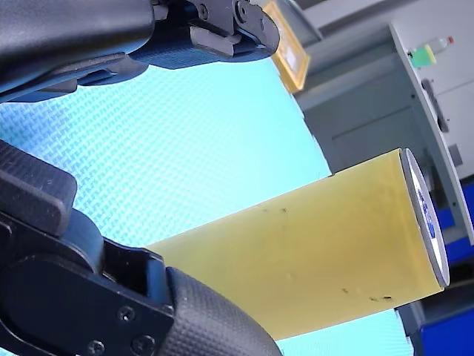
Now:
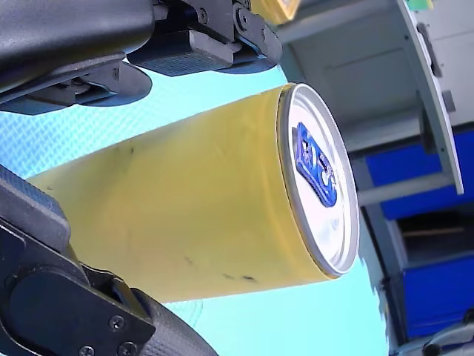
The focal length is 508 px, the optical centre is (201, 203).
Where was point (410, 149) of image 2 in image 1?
hidden
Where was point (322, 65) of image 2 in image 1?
[331, 134]
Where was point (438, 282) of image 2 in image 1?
[455, 333]
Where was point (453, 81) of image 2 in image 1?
[459, 134]
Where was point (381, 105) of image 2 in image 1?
hidden
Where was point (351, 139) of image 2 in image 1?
hidden
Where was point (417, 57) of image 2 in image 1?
[424, 114]
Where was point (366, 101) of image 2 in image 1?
hidden
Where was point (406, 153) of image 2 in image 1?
hidden
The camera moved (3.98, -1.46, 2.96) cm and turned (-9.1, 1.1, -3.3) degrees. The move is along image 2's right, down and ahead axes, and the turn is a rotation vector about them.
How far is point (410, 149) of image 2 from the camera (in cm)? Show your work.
In image 1: hidden, so can't triangulate
Depth ≈ 243.0 cm
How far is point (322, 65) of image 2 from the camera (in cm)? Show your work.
In image 1: (331, 134)
Lens distortion: too large to triangulate
Depth ≈ 234.8 cm
